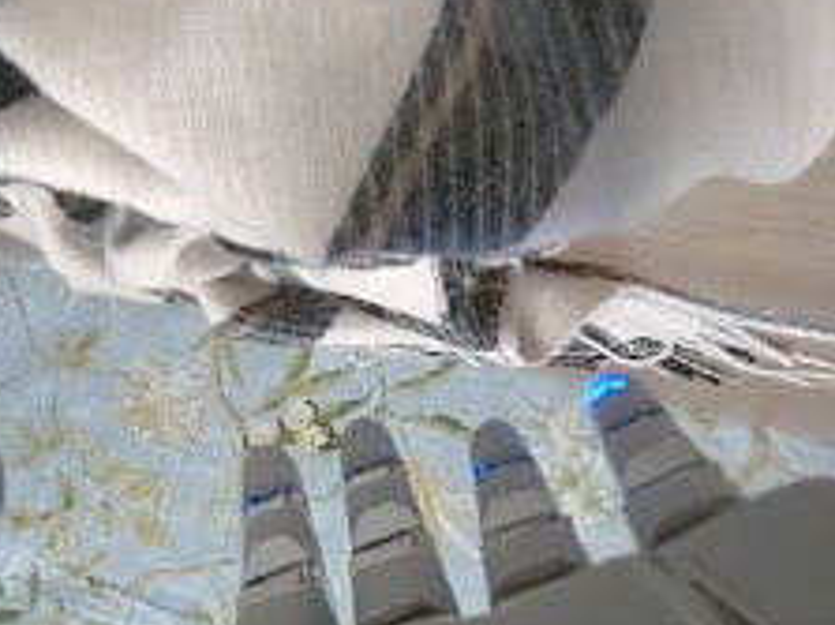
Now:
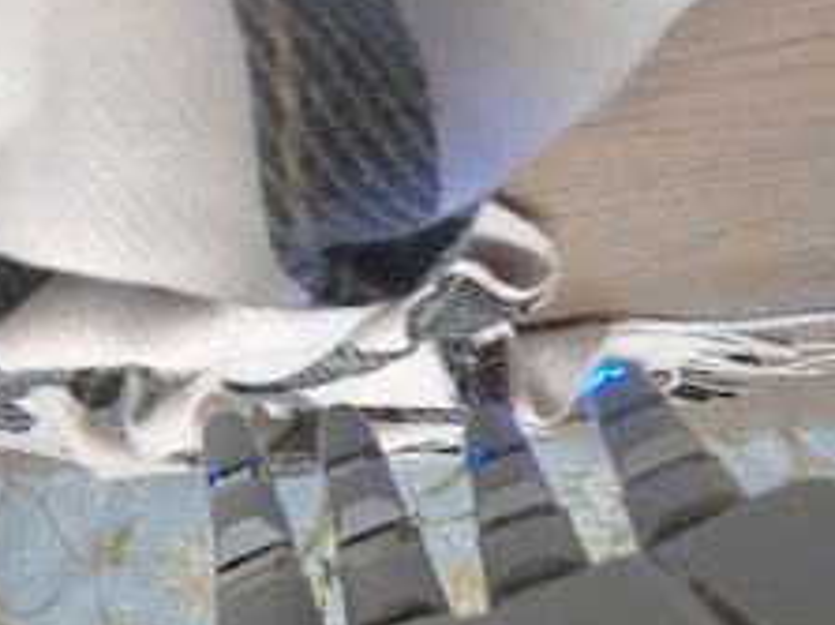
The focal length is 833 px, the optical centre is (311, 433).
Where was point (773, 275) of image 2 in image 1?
[794, 284]
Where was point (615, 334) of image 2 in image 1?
[621, 295]
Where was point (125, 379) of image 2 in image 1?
[112, 208]
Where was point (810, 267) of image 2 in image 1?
[832, 288]
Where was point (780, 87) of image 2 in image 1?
out of view
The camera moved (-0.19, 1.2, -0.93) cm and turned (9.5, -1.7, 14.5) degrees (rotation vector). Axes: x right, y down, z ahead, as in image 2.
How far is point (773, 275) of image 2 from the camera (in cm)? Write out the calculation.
Match in image 1: (794, 284)
Lens distortion: small, but non-square pixels can throw off triangulation
Estimated depth ≈ 32.4 cm
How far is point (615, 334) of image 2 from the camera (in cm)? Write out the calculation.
Match in image 1: (621, 295)
Lens distortion: small, but non-square pixels can throw off triangulation
Estimated depth ≈ 37.2 cm
